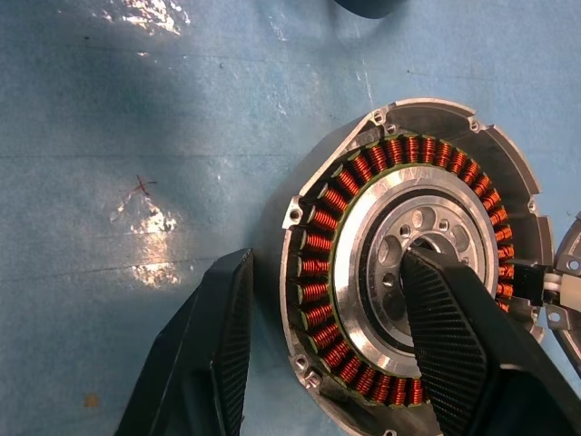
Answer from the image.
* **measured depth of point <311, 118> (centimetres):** 13.1
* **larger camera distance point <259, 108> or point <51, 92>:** point <259, 108>
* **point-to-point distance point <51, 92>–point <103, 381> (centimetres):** 8.2
